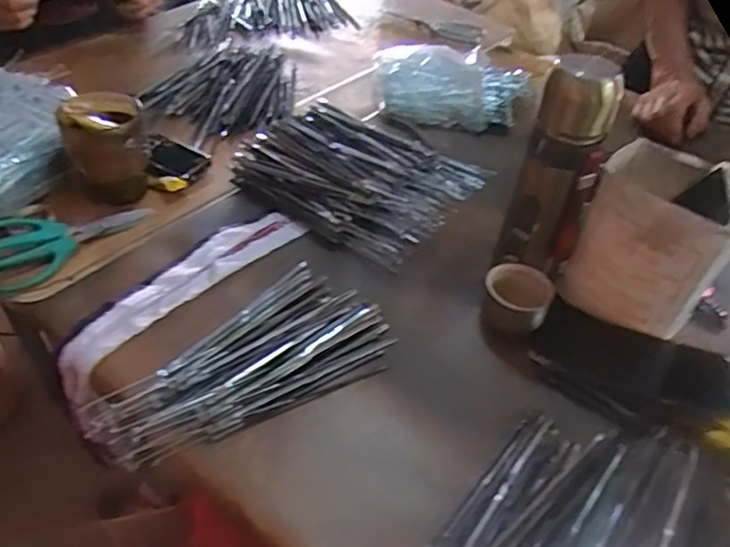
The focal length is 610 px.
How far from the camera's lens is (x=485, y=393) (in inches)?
21.86

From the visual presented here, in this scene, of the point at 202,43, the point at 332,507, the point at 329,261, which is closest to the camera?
the point at 332,507

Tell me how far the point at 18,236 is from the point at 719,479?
0.683 meters

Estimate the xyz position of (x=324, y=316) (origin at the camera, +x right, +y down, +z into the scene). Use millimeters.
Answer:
(-39, 41, 591)

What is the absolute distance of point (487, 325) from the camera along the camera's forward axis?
1.987 feet

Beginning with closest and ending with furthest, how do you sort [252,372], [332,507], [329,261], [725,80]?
[332,507] < [252,372] < [329,261] < [725,80]

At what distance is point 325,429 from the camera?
517mm

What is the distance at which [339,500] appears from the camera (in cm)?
47.5

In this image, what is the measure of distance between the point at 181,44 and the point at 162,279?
55.8cm

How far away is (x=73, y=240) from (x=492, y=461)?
0.480 metres

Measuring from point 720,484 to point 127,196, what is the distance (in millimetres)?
653

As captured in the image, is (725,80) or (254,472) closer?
(254,472)

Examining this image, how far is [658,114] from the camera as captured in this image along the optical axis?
0.864 metres

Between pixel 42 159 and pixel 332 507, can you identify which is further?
pixel 42 159

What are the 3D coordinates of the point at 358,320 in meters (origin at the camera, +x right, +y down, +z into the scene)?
(-0.006, 0.045, 0.590)

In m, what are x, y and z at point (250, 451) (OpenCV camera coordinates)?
(-0.092, 0.144, 0.493)

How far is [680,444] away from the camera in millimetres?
498

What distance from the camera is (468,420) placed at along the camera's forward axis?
534 millimetres

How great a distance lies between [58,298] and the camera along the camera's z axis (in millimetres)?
605

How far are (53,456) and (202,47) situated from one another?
79.7cm

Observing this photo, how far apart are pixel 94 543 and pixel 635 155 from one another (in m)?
1.172

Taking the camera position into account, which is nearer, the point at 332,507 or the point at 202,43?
the point at 332,507

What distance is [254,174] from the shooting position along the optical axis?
737mm
